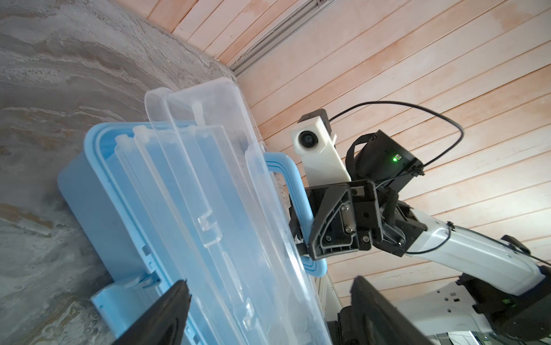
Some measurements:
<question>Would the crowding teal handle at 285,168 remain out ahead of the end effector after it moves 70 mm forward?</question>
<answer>yes</answer>
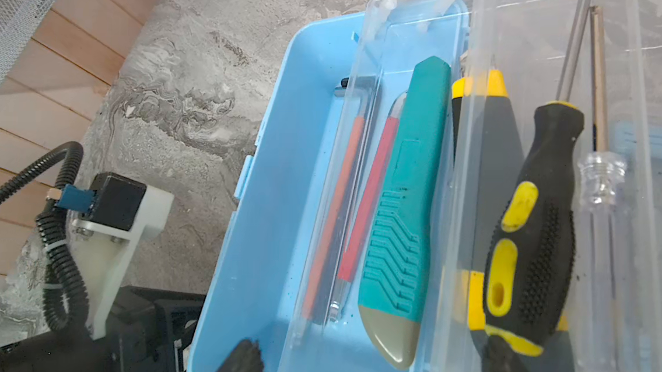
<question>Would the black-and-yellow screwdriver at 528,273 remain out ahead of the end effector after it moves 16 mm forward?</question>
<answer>yes</answer>
